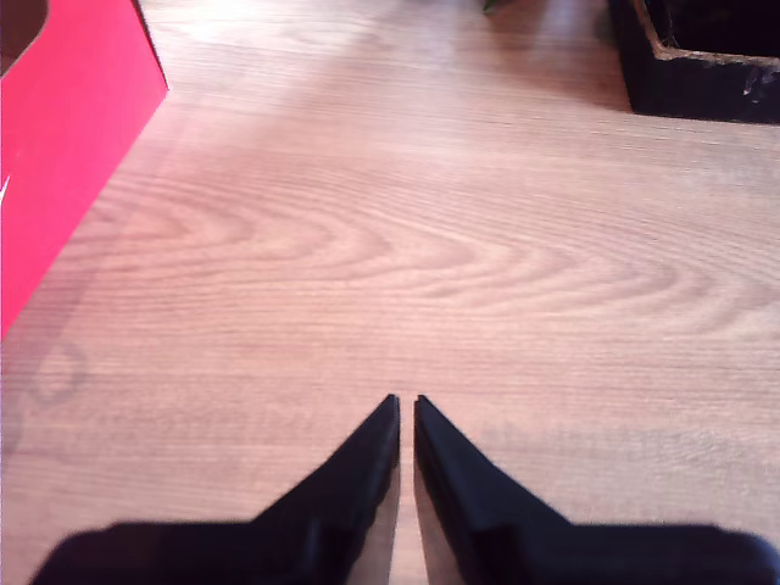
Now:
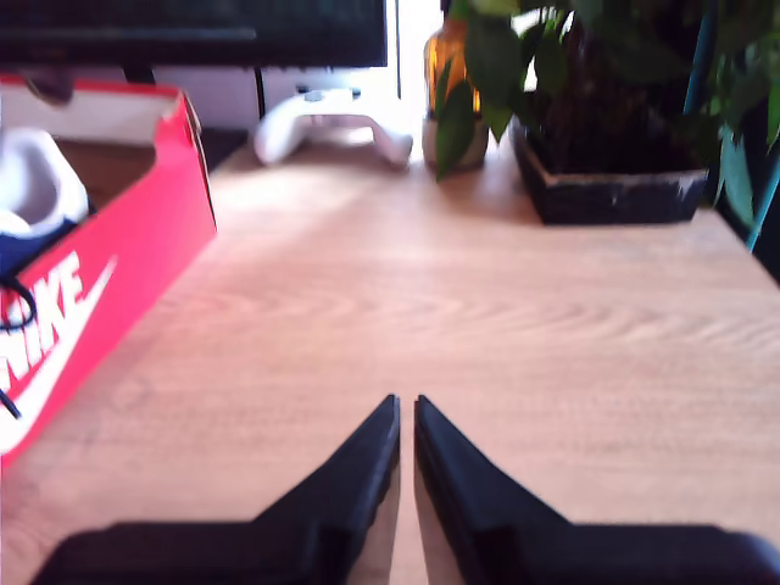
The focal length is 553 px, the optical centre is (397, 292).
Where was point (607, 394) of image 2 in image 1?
[693, 428]
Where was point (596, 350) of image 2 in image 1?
[685, 349]
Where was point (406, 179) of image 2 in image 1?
[440, 2]
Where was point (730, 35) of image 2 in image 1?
out of view
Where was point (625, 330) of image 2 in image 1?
[729, 318]
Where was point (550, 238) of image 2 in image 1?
[639, 136]
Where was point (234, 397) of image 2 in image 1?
[195, 393]
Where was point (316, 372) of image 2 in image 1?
[305, 357]
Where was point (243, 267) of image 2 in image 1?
[205, 157]
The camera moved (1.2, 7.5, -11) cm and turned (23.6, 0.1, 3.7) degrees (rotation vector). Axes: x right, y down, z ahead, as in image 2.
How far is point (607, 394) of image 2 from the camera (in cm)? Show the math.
Match in image 1: (693, 428)
Lens distortion: small
With the camera's turn undone = (693, 428) rotated by (-23.6, -0.1, -3.7) degrees = (773, 688)
Disparity in y = 688 − 394 = 294 px
Pixels from centre = 688 − 292 = 396 px
Depth = (focal length × move down − pixels from centre × move ahead) / disparity = (553 × 7.5 − 396 × (-11)) / 294 = (4147.5 − (-4356)) / 294 = 8503.5 / 294 = 28.9 cm
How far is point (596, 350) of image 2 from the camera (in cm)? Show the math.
Match in image 1: (685, 349)
Lens distortion: small
With the camera's turn undone = (685, 349) rotated by (-23.6, -0.1, -3.7) degrees = (734, 581)
Disparity in y = 581 − 350 = 231 px
Pixels from centre = 581 − 292 = 289 px
Depth = (focal length × move down − pixels from centre × move ahead) / disparity = (553 × 7.5 − 289 × (-11)) / 231 = (4147.5 − (-3179)) / 231 = 7326.5 / 231 = 31.7 cm
